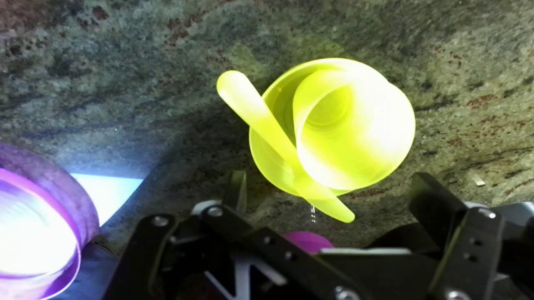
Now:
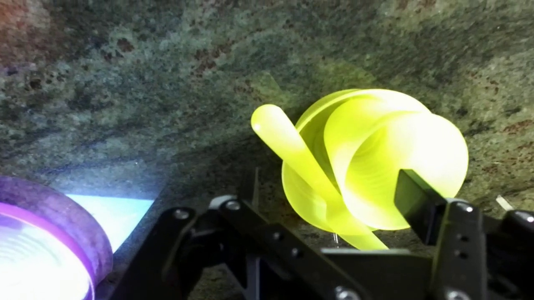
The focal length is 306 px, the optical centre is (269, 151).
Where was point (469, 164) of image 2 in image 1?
[431, 135]
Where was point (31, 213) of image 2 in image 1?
[18, 175]
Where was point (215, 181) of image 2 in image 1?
[192, 149]
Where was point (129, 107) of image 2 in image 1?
[106, 74]
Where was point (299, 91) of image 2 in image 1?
[269, 62]
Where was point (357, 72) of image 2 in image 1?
[324, 44]
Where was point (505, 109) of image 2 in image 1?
[468, 83]
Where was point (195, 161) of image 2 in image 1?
[172, 128]
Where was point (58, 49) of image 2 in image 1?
[35, 16]
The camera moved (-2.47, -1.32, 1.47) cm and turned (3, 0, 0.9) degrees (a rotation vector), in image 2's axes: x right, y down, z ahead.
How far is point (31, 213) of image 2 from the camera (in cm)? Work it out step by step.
Same point in image 1: (18, 175)
Lens distortion: small
Without the rotation = (18, 175) rotated by (-3, 0, -0.9) degrees = (17, 195)
Shift in y = 195 - 213 = -18 px
Pixels from centre = 195 - 151 = 44 px
Depth = (focal length × move down - pixels from centre × move ahead) / shift = (306 × (-1.32) - 44 × 1.47) / (-18) = (-403.92 - 64.68) / (-18) = -468.6 / (-18) = 26.0 cm
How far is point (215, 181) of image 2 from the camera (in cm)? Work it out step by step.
Same point in image 1: (192, 149)
Lens distortion: small
Without the rotation = (192, 149) rotated by (-3, 0, -0.9) degrees = (192, 166)
Shift in x = 192 - 215 = -23 px
Pixels from centre = 192 - 269 = -77 px
Depth = (focal length × move right - pixels from centre × move ahead) / shift = (306 × (-2.47) - (-77) × 1.47) / (-23) = (-755.82 - (-113.19)) / (-23) = -642.63 / (-23) = 27.9 cm
